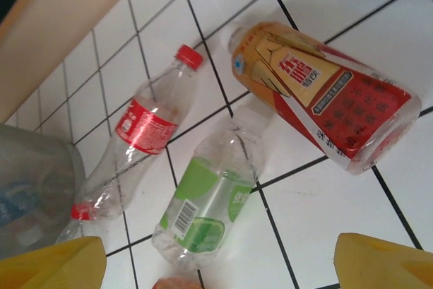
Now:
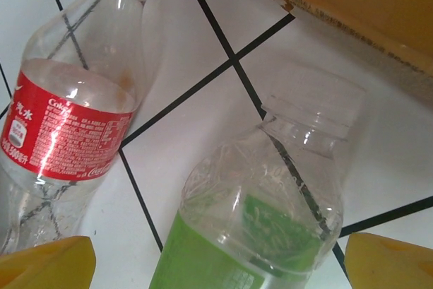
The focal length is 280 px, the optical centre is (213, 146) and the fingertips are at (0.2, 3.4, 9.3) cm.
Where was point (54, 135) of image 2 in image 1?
[142, 128]
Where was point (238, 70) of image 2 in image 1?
[229, 109]
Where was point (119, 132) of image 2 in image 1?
[169, 132]
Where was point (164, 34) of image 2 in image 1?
[197, 91]
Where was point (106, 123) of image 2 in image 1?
[165, 126]
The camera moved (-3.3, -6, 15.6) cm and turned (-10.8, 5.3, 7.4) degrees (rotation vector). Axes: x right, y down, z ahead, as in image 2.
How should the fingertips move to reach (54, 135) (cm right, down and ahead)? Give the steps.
In image 1: (142, 128)
Lens distortion: small
Without the rotation = (142, 128) rotated by (10.8, -5.3, -7.4) degrees = (106, 84)
Disparity in x = 106 - 54 = 52 px
Pixels from centre = 106 - 213 = -107 px
Depth = (focal length * move right - pixels from centre * move ahead) / disparity = (280 * (-3.3) - (-107) * 15.6) / 52 = (-924 - (-1669.2)) / 52 = 745.2 / 52 = 14.3 cm
Right of the camera = (x - centre x) * depth / focal length = (54 - 213) * 14.3 / 280 = -8.1 cm
Down from the camera = (y - centre y) * depth / focal length = (135 - 146) * 14.3 / 280 = -0.6 cm
Offset = (right, down, depth) - fingertips = (-8.1, -0.6, 14.3) - (0.2, 3.4, 9.3) = (-8.3, -4.0, 5.0) cm
Between the fingers? no
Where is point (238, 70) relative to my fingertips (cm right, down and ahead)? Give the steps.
In image 1: (229, 109)
Lens distortion: small
Without the rotation = (229, 109) rotated by (10.8, -5.3, -7.4) degrees = (195, 53)
Disparity in x = 195 - 238 = -43 px
Pixels from centre = 195 - 213 = -18 px
Depth = (focal length * move right - pixels from centre * move ahead) / disparity = (280 * (-3.3) - (-18) * 15.6) / (-43) = (-924 - (-280.8)) / (-43) = -643.2 / (-43) = 15.0 cm
Right of the camera = (x - centre x) * depth / focal length = (238 - 213) * 15.0 / 280 = 1.3 cm
Down from the camera = (y - centre y) * depth / focal length = (70 - 146) * 15.0 / 280 = -4.1 cm
Offset = (right, down, depth) - fingertips = (1.3, -4.1, 15.0) - (0.2, 3.4, 9.3) = (1.1, -7.5, 5.7) cm
Between the fingers? no
